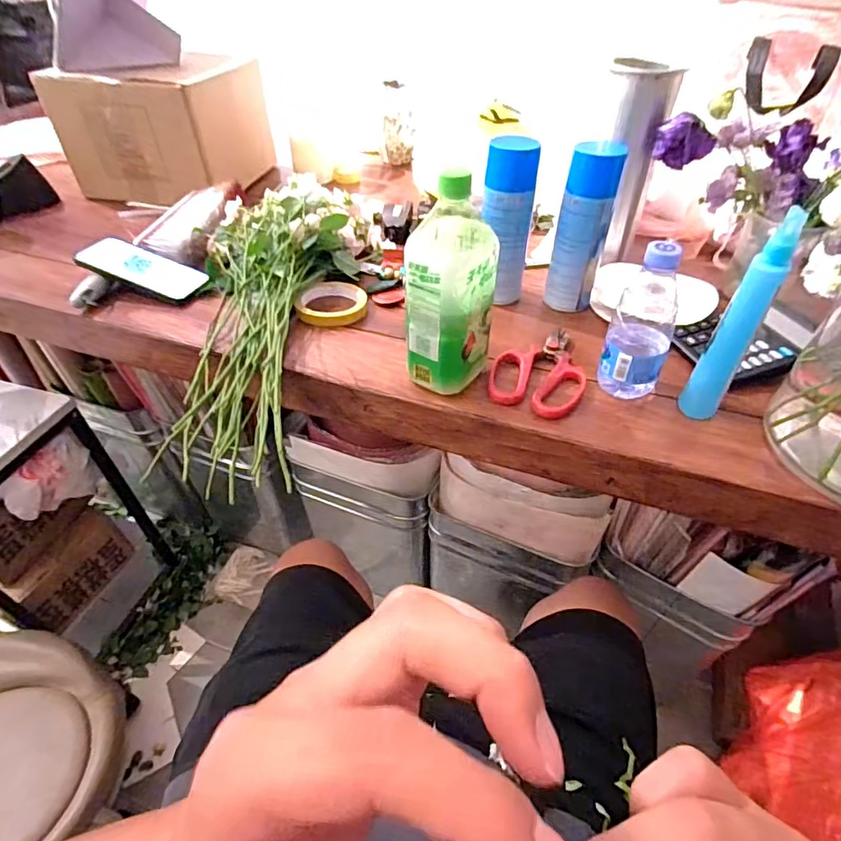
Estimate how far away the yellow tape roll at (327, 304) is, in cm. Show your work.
Edge pixels: (295, 304), (367, 304)
Actual size parallel to the image plane ≈ 10.0 cm
Size in the image = 367 − 295 = 72 px
Focal length ≈ 510 px
Depth = focal length × actual size ÷ size in the image = 510 × 10.0 ÷ 72 = 70.8 cm
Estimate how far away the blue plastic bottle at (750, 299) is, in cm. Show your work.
Edge pixels: (801, 207), (689, 418)
Actual size parallel to the image plane ≈ 22.7 cm
Size in the image = √((801 − 689)² + (418 − 207)²) = 239 px
Depth = focal length × actual size ÷ size in the image = 510 × 22.7 ÷ 239 = 48.4 cm
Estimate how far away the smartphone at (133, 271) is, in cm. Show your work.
Edge pixels: (87, 247), (201, 292)
Actual size parallel to the image plane ≈ 17.2 cm
Size in the image = √((201 − 87)² + (292 − 247)²) = 123 px
Depth = focal length × actual size ÷ size in the image = 510 × 17.2 ÷ 123 = 71.3 cm
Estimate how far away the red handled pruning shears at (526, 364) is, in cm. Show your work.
Edge pixels: (492, 402), (579, 366)
Actual size parallel to the image plane ≈ 11.1 cm
Size in the image = √((579 − 492)² + (402 − 366)²) = 94 px
Depth = focal length × actual size ÷ size in the image = 510 × 11.1 ÷ 94 = 60.2 cm
